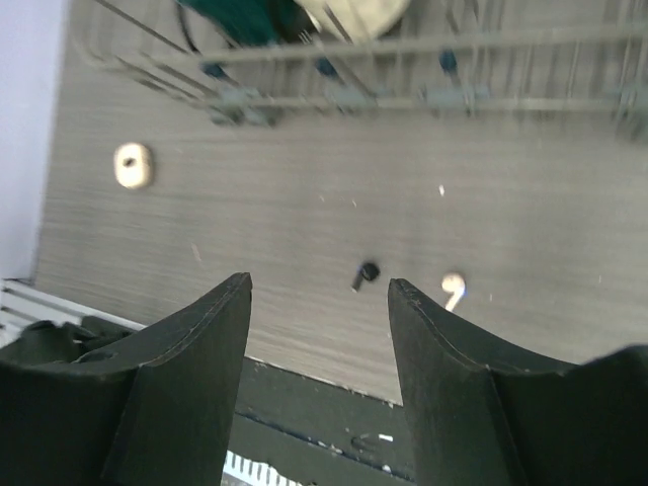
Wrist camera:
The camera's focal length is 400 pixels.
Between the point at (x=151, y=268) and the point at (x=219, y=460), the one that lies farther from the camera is the point at (x=151, y=268).
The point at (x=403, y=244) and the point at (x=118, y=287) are 14.7 inches apart.
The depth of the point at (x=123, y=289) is 19.8 inches.
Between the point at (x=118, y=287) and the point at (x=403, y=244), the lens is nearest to the point at (x=403, y=244).
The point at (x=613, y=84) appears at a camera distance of 11.3 inches.
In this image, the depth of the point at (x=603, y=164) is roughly 11.3 inches.
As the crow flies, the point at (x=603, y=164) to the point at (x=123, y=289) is 20.6 inches.
